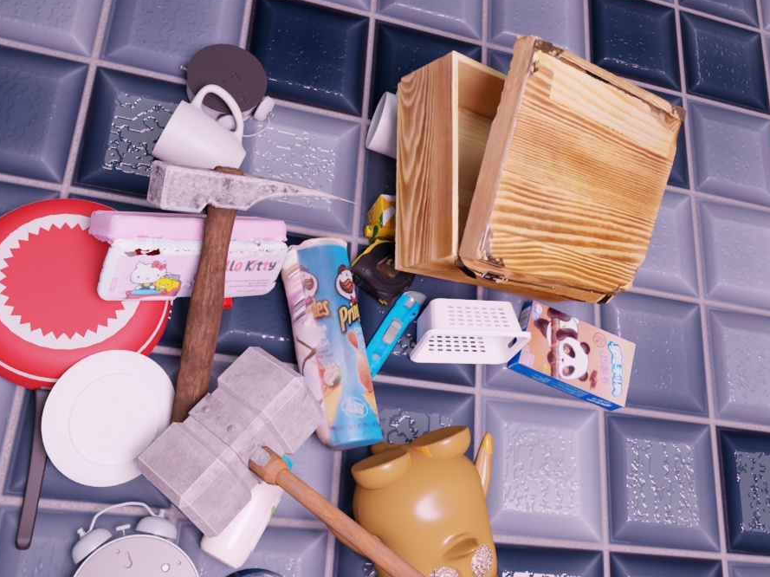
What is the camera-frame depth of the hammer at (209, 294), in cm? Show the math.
Edges: (336, 196), (171, 421)
Actual span parallel to the image plane ≈ 28.7 cm
Span in pixels = √((336 - 171)² + (421 - 196)²) = 279 px
Focal length ≈ 790 px
Depth = focal length × actual span / span in pixels = 790 × 28.7 / 279 = 81.3 cm
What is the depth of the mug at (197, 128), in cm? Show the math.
Edges: (151, 152), (245, 152)
Actual span parallel to the image plane ≈ 10.8 cm
Span in pixels = 245 - 151 = 94 px
Depth = focal length × actual span / span in pixels = 790 × 10.8 / 94 = 90.8 cm
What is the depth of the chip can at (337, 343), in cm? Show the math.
Edges: (310, 238), (348, 448)
Actual span parallel to the image plane ≈ 23.4 cm
Span in pixels = √((348 - 310)² + (448 - 238)²) = 213 px
Depth = focal length × actual span / span in pixels = 790 × 23.4 / 213 = 86.8 cm
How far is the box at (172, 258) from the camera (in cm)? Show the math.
Edges: (88, 232), (286, 232)
Actual span parallel to the image plane ≈ 20.6 cm
Span in pixels = 286 - 88 = 198 px
Depth = focal length × actual span / span in pixels = 790 × 20.6 / 198 = 82.2 cm
